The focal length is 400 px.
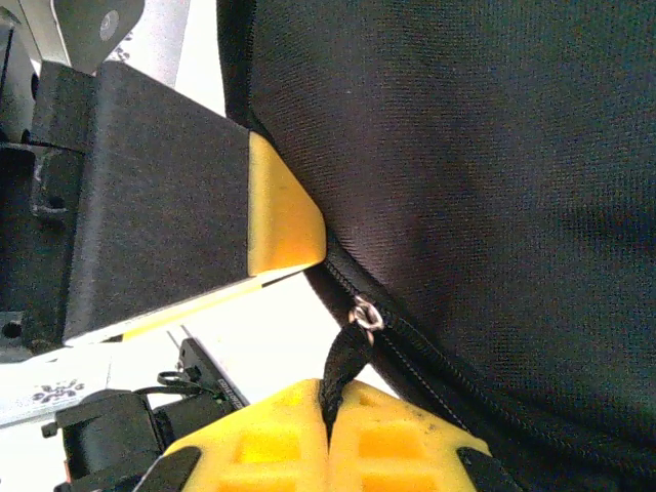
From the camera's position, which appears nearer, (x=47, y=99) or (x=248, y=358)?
(x=47, y=99)

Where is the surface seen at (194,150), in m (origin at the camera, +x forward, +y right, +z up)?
(0.090, -0.030, 0.022)

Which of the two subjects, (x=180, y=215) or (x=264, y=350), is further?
(x=264, y=350)

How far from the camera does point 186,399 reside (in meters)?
0.386

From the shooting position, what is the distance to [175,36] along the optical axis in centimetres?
50.8

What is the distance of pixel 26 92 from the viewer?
0.090 meters

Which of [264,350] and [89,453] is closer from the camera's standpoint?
[89,453]

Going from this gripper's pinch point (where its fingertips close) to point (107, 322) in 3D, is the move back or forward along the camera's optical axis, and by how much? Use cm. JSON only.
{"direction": "back", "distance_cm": 1.9}

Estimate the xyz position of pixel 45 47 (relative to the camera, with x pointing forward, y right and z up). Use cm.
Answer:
(11.5, -8.2, 5.8)

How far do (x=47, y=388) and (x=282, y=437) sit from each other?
27.47 inches

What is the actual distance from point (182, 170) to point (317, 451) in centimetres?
6.3

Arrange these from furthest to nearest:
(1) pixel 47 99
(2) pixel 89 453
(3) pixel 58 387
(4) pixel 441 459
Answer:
(3) pixel 58 387
(2) pixel 89 453
(1) pixel 47 99
(4) pixel 441 459

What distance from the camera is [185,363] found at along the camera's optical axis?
460mm

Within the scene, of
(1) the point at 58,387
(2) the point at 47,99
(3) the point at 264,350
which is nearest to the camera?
(2) the point at 47,99

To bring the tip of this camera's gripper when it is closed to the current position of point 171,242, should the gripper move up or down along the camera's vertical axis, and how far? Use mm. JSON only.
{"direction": "up", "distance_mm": 37}

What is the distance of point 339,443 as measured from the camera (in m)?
0.064

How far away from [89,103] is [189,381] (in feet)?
1.322

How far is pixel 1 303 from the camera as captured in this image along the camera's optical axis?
3.04 inches

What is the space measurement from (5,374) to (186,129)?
65.6cm

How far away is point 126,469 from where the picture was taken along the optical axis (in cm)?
29.6

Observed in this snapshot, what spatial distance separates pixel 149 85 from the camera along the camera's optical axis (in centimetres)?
8.6

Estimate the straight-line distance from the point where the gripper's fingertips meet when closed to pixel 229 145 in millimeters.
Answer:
65

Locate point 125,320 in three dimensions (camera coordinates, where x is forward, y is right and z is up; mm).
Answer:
(76, -39, -13)

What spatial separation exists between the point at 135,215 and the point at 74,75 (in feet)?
0.114

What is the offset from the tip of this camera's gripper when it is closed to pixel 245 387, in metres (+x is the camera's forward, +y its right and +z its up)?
(0.294, -0.080, -0.097)

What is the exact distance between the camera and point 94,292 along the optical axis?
74mm

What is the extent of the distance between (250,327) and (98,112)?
0.314 meters
